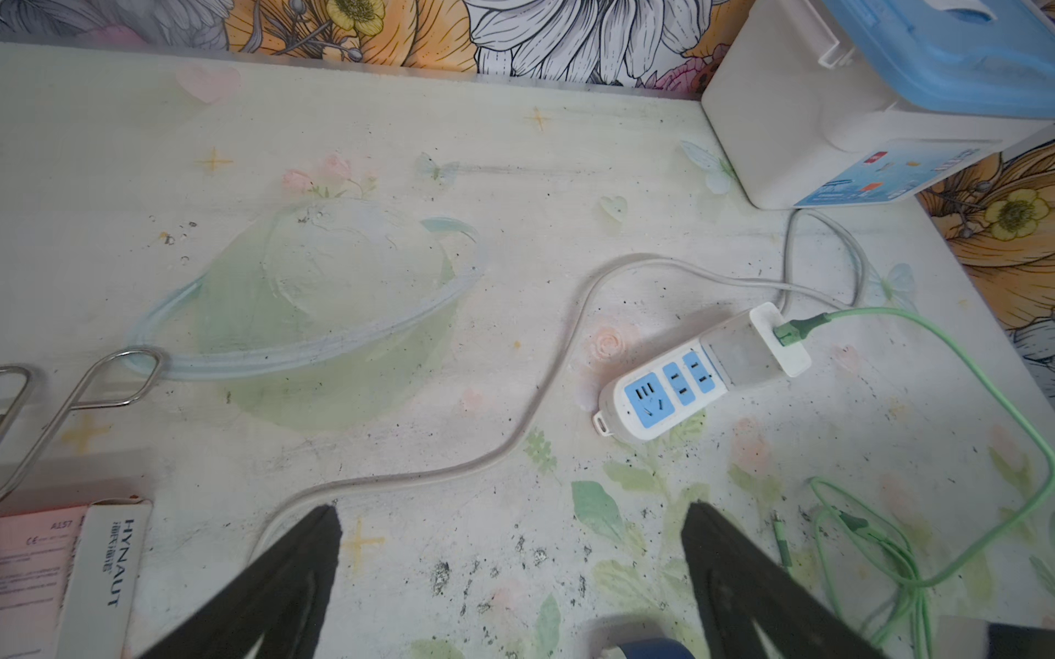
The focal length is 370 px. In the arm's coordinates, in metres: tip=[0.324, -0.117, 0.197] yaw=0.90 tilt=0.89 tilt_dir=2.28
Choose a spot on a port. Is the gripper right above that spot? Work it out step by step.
Port: at (646, 396)
Going straight down, the gripper lands at: (458, 500)
Offset right in the picture ≈ 0.149 m
Offset up in the picture ≈ 0.071 m
Picture right, in the arm's axes = (cos(yaw), sin(yaw)) = (cos(0.90), sin(0.90)) = (0.622, 0.783)
Picture up, in the arm's axes = (-sin(yaw), cos(yaw)) = (-0.783, 0.622)
Move = offset right × picture right + offset up × picture up = 0.149 × (0.622, 0.783) + 0.071 × (-0.783, 0.622) = (0.037, 0.161) m
Goal = tip + move = (0.324, -0.117) + (0.037, 0.161) = (0.361, 0.044) m
Length of the move = √(0.037² + 0.161²) = 0.165 m
Lined up (within 0.02 m)? 0.165 ≥ 0.02, so no
